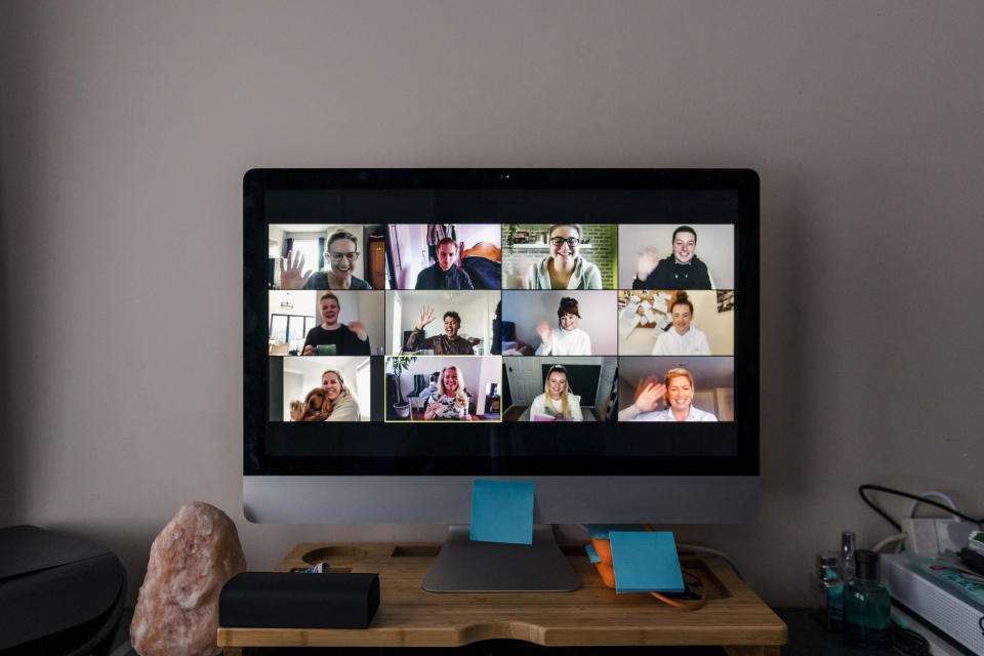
the perfume bottle at (x=866, y=605) depth from viewpoint ... 86 cm.
the monitor stand at (x=499, y=565) to the perfume bottle at (x=866, y=605) straight line ... 46 cm.
the teal sticky note at (x=646, y=562) depth value ... 80 cm.
depth reading for the imac desktop computer ... 88 cm.
depth order the monitor stand at (x=499, y=565) vs the black rectangular object on desk - farther ... The monitor stand.
camera-to-spot at pixel (x=808, y=496) distance ... 103 cm.
the spot at pixel (x=723, y=335) observed depth ... 87 cm.
